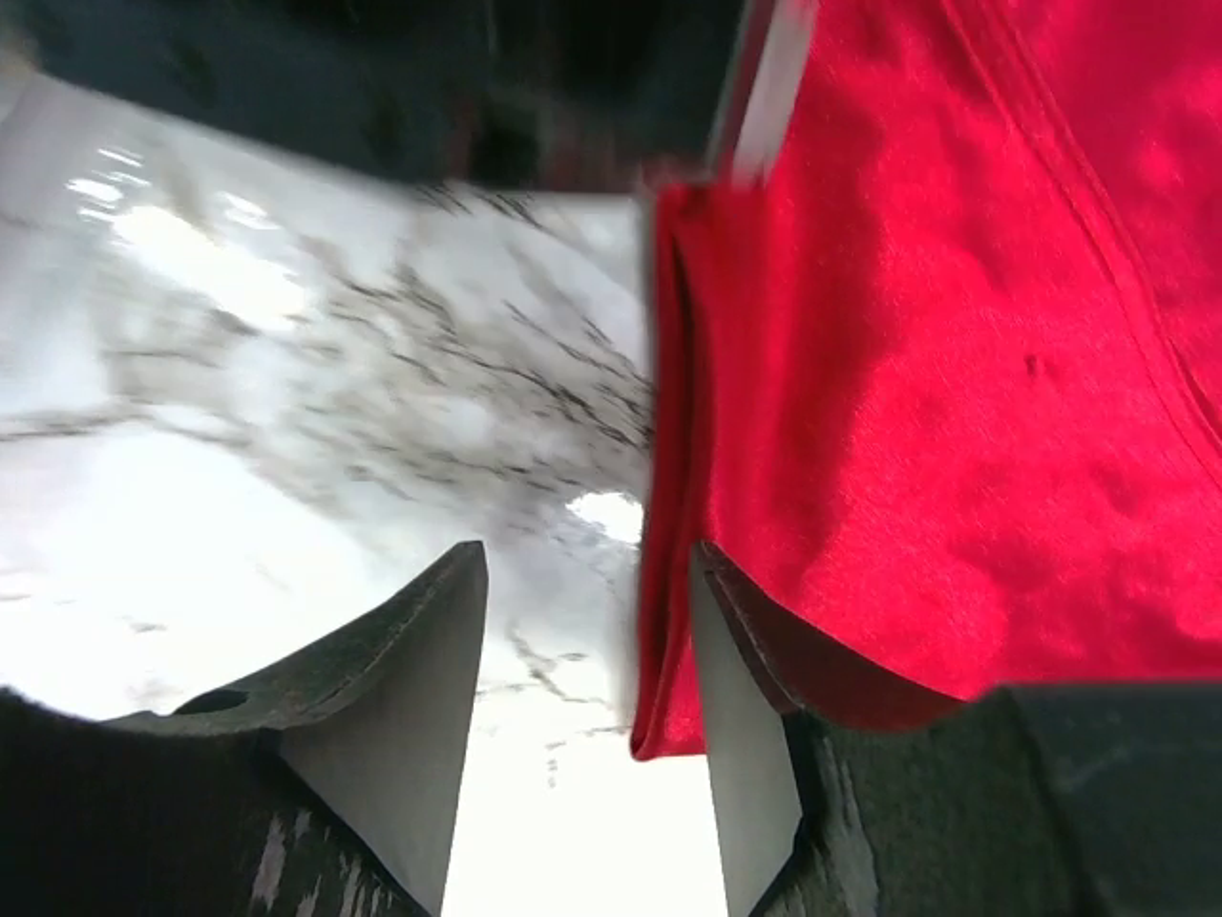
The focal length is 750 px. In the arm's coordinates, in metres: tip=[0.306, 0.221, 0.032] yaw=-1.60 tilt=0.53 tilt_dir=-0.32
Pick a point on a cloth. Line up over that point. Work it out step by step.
Cloth: pixel (940, 344)
Spot straight below the gripper: (574, 521)
Offset right in the picture ~ 0.080 m
Offset up in the picture ~ 0.036 m
Picture right, in the arm's axes = (cos(yaw), sin(yaw)) = (cos(-1.60), sin(-1.60)) = (-0.029, -1.000)
Picture up, in the arm's axes = (-sin(yaw), cos(yaw)) = (1.000, -0.029)
Move = offset right * picture right + offset up * picture up = 0.080 * (-0.029, -1.000) + 0.036 * (1.000, -0.029) = (0.034, -0.081) m
Target = tip + move = (0.306, 0.221) + (0.034, -0.081) = (0.340, 0.140) m
Length of the move = sqrt(0.034**2 + (-0.081)**2) = 0.088 m
Lined up before moving (within 0.02 m)? 0.088 >= 0.02, so no
